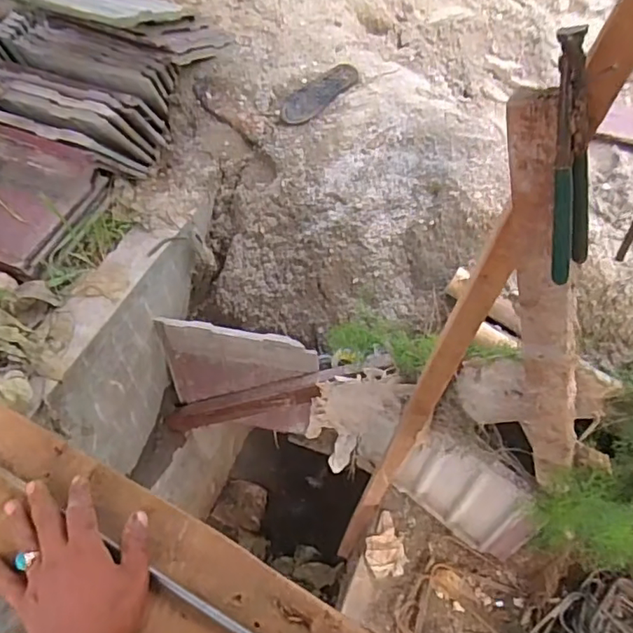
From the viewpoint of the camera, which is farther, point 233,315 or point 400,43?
point 400,43

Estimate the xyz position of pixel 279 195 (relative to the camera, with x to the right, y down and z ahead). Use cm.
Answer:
(-9.1, -29.3, 134.5)

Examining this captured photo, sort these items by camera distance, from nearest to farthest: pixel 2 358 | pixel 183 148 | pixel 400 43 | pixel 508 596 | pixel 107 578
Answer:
pixel 107 578, pixel 2 358, pixel 508 596, pixel 183 148, pixel 400 43

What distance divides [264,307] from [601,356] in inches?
29.37

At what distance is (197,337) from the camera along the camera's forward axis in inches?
52.01

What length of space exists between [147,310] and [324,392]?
0.452m

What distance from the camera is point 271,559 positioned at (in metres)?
1.783

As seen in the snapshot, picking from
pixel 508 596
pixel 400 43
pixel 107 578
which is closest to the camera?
pixel 107 578

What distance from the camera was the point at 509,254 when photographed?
62.2 centimetres

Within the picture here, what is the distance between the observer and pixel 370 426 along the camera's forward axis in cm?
125.3

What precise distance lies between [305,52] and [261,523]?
1.461 meters

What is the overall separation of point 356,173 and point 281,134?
0.231 m

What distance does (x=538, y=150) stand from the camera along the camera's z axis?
1.616 ft

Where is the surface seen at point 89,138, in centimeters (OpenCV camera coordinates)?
(-50.6, -39.7, 124.1)

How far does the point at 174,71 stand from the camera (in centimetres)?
136.9

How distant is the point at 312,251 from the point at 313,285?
0.260ft

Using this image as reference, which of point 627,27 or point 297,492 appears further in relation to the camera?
point 297,492

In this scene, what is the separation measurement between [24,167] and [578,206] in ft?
4.012

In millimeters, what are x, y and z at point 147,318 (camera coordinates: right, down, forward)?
(-394, 4, 1293)

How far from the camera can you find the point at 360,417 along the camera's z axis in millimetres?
1232

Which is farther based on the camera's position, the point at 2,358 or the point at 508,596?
the point at 508,596

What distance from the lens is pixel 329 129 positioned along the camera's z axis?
139.9 centimetres

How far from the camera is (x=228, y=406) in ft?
4.607
